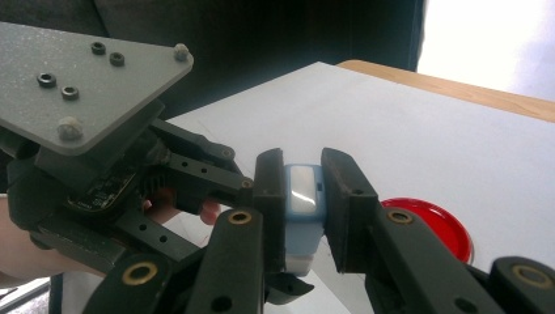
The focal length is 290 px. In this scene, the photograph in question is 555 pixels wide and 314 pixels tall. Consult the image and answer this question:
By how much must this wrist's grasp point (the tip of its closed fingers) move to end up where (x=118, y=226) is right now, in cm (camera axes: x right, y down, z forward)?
(-7.4, 2.3, 0.5)

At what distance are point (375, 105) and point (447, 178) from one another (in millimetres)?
173

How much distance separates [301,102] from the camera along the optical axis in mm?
462

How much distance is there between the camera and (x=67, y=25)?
36.19 inches

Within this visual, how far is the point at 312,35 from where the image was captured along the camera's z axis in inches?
55.96

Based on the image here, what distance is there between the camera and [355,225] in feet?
0.225

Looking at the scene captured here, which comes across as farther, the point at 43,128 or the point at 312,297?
the point at 312,297

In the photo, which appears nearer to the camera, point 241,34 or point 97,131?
point 97,131

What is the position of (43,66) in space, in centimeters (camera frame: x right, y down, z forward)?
(-7.1, -2.8, 8.6)

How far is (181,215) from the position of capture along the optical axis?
0.964ft

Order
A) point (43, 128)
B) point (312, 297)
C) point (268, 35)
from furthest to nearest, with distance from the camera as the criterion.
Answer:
point (268, 35), point (312, 297), point (43, 128)

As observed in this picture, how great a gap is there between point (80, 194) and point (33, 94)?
0.048 metres

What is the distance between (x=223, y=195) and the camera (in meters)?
0.155

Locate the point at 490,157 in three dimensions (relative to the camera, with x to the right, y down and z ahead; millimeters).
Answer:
(218, 1, 288)

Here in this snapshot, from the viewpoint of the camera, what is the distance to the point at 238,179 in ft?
0.500

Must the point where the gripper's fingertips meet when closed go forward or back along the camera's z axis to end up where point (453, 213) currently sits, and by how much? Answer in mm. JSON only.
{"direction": "forward", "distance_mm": 128}

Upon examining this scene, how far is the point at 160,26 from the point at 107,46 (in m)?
1.121

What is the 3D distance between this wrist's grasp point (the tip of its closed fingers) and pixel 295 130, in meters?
0.286

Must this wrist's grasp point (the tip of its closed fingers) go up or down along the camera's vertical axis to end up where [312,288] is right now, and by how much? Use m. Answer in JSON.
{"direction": "down", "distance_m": 0.053}

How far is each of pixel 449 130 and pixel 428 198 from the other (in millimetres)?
126

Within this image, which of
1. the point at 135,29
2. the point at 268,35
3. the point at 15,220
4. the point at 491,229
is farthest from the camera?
the point at 268,35

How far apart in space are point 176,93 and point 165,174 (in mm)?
1134

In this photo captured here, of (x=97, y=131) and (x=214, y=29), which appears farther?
(x=214, y=29)

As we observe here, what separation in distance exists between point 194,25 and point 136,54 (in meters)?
1.154

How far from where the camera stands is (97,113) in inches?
3.29

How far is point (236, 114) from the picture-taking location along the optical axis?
46.4 cm

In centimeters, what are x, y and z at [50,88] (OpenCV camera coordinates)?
(-6.7, -2.0, 8.3)
